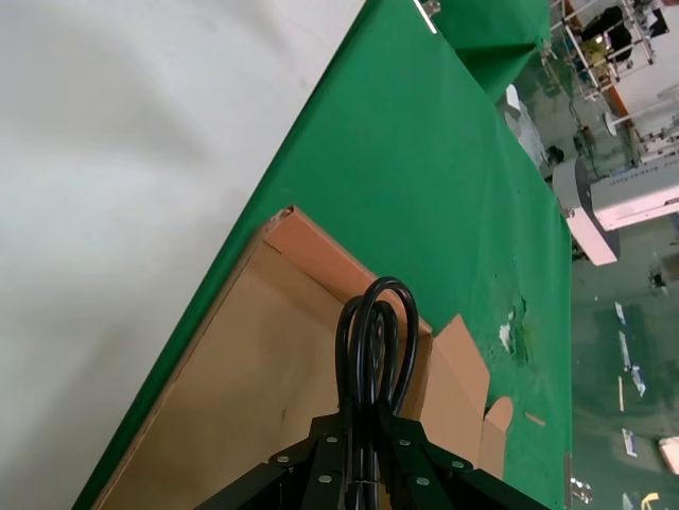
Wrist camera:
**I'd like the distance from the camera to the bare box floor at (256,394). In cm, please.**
It's 30.0 centimetres away.

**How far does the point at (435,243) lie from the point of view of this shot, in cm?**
I'd estimate 51.6 centimetres.

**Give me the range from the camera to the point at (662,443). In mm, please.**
Roughly 3202 millimetres.

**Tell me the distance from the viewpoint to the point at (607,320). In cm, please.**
329.7 centimetres from the camera.

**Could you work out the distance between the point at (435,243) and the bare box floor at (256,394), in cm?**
About 30.3 centimetres.

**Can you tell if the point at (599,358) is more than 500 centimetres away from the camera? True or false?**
False

